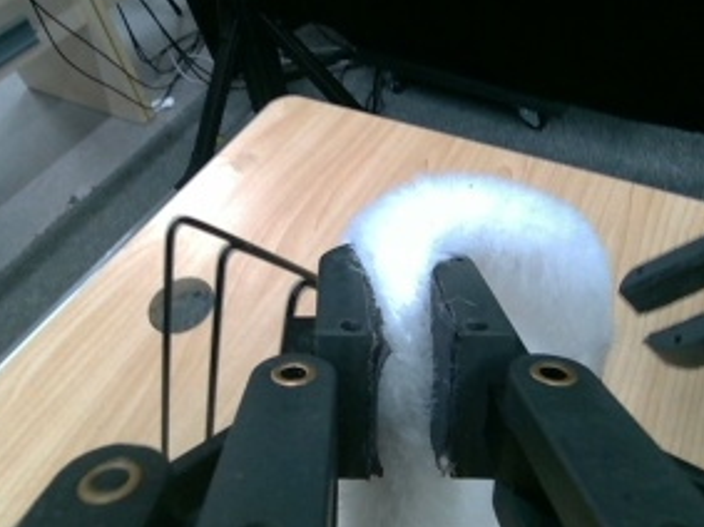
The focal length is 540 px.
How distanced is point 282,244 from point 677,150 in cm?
122.2

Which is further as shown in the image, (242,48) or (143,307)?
(242,48)

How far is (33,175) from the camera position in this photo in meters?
1.456

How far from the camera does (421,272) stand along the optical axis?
10.5cm

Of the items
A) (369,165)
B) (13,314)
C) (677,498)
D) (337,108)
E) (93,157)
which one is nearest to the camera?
(677,498)

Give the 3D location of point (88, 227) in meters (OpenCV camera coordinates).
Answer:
(-0.655, -0.090, 1.310)

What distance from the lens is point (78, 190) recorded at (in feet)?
4.587

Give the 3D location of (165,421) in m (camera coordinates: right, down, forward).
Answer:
(-0.111, 0.094, 0.317)

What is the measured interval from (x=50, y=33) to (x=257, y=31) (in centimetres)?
49.2

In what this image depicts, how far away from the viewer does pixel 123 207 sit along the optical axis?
1.347 metres

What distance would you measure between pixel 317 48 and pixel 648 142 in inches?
38.29

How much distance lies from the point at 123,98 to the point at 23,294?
0.633 m

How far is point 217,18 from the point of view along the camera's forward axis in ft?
4.300

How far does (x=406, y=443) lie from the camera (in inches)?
3.59

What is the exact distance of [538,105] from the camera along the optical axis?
52.38 inches

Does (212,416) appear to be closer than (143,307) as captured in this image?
Yes

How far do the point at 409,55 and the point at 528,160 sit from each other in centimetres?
111.3

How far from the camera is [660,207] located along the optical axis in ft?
1.318

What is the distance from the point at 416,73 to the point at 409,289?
1.476 m

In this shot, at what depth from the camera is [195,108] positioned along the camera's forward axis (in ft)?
5.187

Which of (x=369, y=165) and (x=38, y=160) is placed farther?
(x=38, y=160)

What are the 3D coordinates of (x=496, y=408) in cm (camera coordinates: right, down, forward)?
(2.0, 2.1, 7.7)

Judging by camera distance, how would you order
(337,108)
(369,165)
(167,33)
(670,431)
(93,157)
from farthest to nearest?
(167,33)
(93,157)
(337,108)
(369,165)
(670,431)
